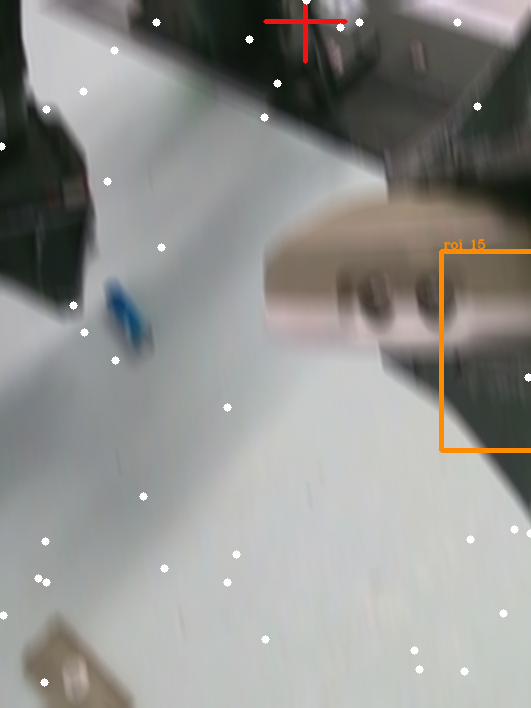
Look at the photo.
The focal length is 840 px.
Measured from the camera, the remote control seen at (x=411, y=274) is 4.1 in away.
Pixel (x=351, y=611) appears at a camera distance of 13.9 in.
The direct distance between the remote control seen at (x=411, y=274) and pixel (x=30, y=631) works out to 13.2 in.
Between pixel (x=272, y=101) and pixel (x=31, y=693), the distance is 13.9 in.
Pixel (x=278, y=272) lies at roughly 4.4 in from the camera.
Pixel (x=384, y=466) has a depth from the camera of 14.9 in.
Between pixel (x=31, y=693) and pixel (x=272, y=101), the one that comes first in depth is pixel (x=31, y=693).
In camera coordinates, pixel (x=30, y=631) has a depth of 15.3 in.
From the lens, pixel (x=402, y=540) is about 14.2 in away.
